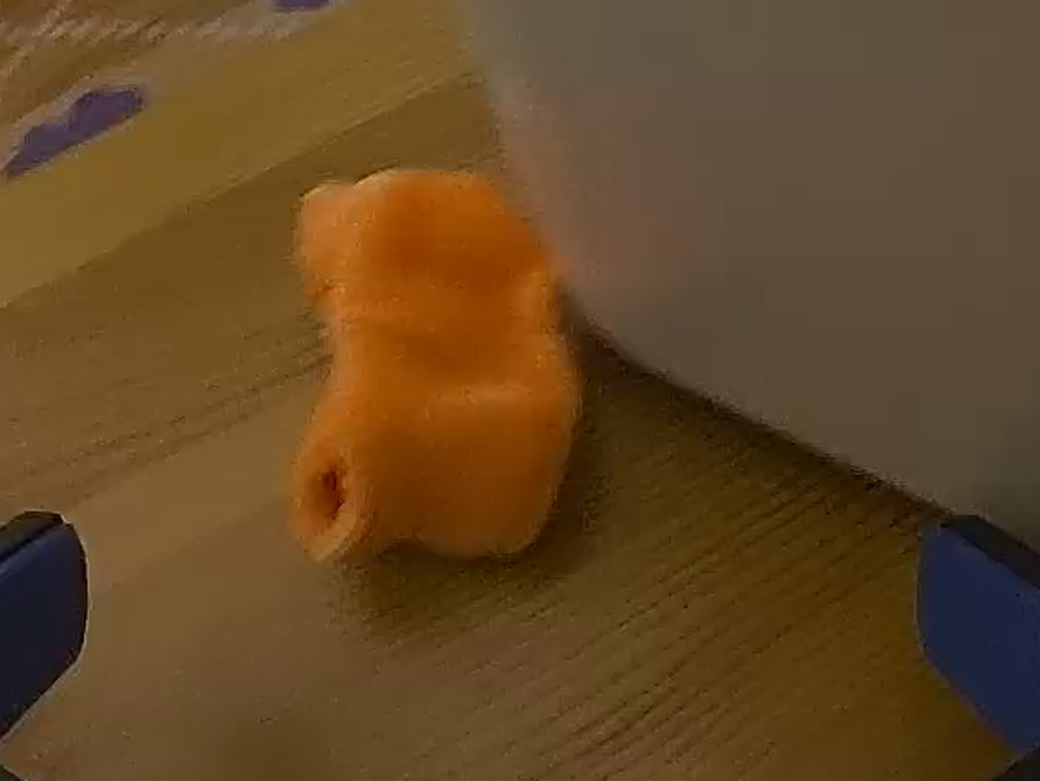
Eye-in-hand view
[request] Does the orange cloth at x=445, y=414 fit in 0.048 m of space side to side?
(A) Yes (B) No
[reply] A
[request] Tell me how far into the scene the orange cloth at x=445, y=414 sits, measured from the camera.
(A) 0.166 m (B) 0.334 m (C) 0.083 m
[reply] A
